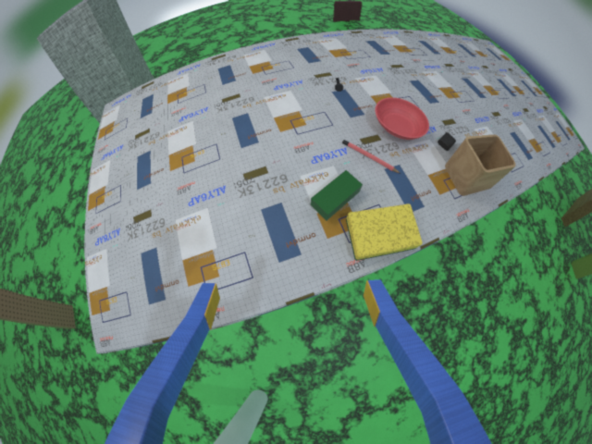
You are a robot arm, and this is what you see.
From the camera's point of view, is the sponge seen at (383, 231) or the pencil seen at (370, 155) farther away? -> The more distant is the pencil.
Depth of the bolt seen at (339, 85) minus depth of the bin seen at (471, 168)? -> It's 0.131 meters deeper.
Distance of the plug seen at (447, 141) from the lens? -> It's 0.403 meters away.
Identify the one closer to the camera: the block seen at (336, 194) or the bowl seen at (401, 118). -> The block is nearer.
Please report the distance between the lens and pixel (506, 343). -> About 0.973 meters.
